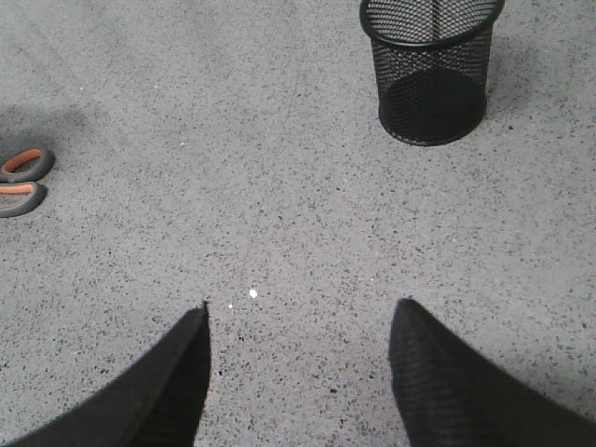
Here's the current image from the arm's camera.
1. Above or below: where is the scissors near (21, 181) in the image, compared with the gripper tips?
Above.
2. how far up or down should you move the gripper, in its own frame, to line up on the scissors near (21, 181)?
Down by 5.3 centimetres.
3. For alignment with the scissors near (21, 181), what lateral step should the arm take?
Left by 26.1 centimetres.
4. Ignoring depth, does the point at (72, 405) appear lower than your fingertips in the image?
Yes.
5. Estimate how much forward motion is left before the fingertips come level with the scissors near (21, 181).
32.4 centimetres.
